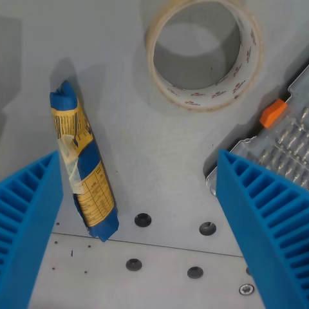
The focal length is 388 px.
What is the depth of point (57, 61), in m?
0.339
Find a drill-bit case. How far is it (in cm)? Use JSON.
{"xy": [296, 141], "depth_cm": 35.6}
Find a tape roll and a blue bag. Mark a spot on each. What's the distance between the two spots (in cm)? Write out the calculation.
Tape roll: at (205, 55), depth ≈ 33.9 cm
Blue bag: at (83, 168), depth ≈ 34.9 cm
Offset in the image plane ≈ 14.6 cm
Depth offset = 34.9 - 33.9 = 1.0 cm
Distance = sqrt(offset in the image plane^2 + depth offset^2) = sqrt(14.6^2 + 1.0^2) = 14.6 cm
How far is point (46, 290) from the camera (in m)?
0.453
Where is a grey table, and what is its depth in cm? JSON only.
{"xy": [142, 141], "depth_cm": 37.3}
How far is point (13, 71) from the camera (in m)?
0.343
